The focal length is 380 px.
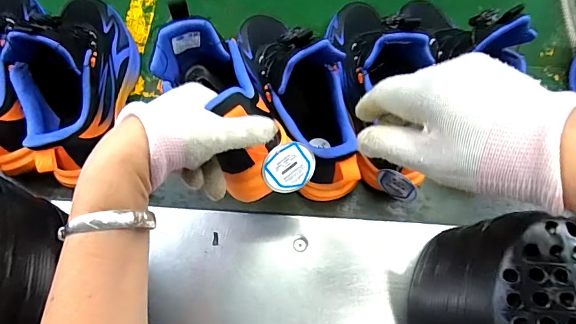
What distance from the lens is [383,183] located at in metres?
0.43

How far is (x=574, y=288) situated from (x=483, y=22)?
0.26m

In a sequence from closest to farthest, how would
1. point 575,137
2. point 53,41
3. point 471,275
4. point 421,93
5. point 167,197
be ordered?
point 575,137 → point 421,93 → point 471,275 → point 53,41 → point 167,197

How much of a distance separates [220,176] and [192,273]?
14.8cm

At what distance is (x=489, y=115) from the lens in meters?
0.19

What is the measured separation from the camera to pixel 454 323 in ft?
1.04

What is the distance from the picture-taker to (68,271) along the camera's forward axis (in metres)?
0.23

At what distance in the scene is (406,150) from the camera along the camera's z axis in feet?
0.74

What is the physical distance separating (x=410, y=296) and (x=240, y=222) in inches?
7.86

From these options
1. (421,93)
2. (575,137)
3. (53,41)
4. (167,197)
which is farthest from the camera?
(167,197)

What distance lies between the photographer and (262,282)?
405 millimetres

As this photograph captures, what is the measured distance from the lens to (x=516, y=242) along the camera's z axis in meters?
0.28

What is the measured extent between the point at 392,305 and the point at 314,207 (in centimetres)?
13.7

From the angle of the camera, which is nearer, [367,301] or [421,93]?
[421,93]

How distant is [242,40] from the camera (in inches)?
19.16

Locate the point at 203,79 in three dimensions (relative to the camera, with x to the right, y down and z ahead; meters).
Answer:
(-0.085, -0.084, 0.386)

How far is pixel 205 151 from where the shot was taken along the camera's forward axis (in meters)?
0.27

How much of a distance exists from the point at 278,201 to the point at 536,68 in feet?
1.39

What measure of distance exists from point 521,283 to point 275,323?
23.0 cm

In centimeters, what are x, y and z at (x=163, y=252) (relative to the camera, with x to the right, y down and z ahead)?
(-13.2, 9.6, 40.3)

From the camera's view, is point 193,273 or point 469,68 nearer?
point 469,68

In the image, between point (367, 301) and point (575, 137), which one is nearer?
point (575, 137)

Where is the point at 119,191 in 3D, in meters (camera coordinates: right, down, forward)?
(-0.105, 0.018, 0.238)
